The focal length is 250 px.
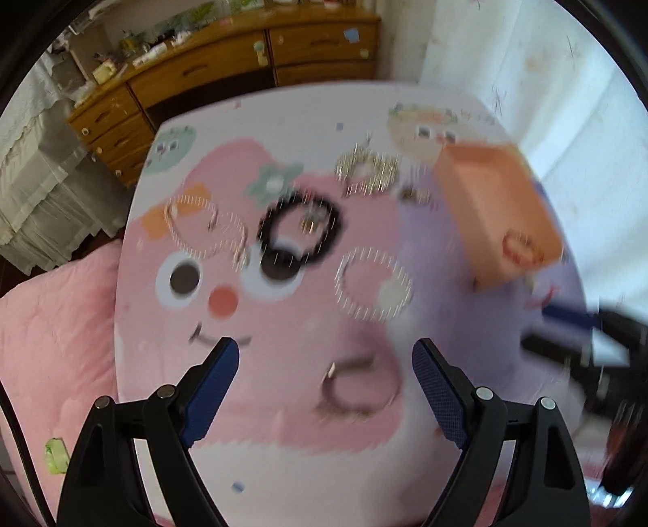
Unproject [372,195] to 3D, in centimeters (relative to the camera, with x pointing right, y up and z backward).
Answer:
(5.5, 7.8, -27.6)

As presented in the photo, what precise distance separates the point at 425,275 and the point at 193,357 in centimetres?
25.1

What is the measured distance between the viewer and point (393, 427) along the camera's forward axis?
0.616ft

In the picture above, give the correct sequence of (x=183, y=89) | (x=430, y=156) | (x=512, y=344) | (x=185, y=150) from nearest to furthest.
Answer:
(x=512, y=344)
(x=430, y=156)
(x=185, y=150)
(x=183, y=89)

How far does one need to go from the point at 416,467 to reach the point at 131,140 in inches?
47.98

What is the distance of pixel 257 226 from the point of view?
0.266 meters

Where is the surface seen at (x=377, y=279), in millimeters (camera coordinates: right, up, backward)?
(52, -15, -240)

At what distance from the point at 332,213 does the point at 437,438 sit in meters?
0.258

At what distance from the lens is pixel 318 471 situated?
17.4 centimetres

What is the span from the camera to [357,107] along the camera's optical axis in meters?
0.342

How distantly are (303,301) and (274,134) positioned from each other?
243 mm

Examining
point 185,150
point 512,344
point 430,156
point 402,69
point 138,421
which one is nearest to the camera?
point 138,421

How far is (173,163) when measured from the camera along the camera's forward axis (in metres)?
0.315

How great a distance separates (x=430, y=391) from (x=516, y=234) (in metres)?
0.281

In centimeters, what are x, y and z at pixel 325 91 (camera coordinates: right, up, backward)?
(0.2, 30.2, -36.4)

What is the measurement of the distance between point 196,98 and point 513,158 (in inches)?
36.09

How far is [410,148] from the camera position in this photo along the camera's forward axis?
0.306m

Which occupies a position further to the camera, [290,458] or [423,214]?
[423,214]

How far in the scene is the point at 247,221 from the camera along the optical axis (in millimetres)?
269

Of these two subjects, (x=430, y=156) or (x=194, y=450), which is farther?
(x=430, y=156)

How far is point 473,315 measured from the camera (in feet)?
0.731

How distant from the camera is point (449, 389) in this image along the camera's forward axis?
0.071m

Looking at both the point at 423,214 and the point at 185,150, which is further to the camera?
the point at 185,150
